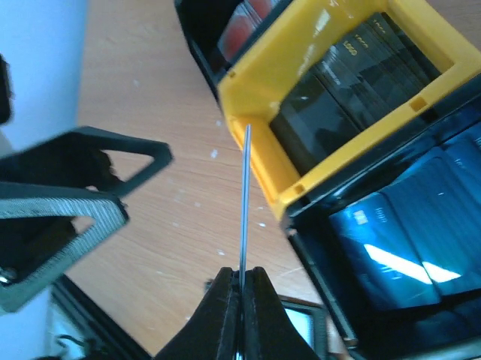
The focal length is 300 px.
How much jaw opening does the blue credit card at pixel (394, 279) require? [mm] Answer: 52mm
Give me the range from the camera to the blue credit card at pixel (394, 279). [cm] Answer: 23.0cm
